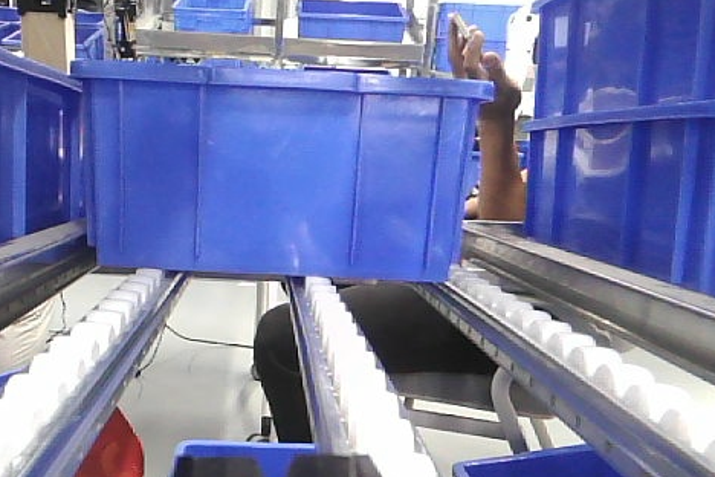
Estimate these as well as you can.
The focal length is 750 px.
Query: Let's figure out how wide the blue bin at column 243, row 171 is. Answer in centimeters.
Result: 17.4 centimeters
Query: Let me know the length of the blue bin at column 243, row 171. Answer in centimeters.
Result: 32.5 centimeters
